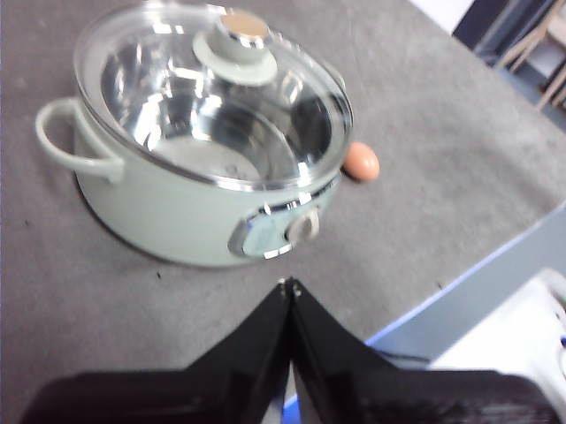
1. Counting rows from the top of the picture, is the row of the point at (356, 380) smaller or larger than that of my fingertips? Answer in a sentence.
The row number is larger for the point at (356, 380).
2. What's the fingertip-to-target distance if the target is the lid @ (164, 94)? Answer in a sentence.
The gap between the jaw tips and the lid is about 34 cm.
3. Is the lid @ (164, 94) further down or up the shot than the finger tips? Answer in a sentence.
The lid @ (164, 94) is further up in the shot.
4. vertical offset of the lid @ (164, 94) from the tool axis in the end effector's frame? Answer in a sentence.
The up/down offset of the lid @ (164, 94) from the tool axis, in the end effector's frame, is 4 cm up.
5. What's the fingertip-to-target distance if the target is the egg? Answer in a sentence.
The gap between the jaw tips and the egg is about 42 cm.
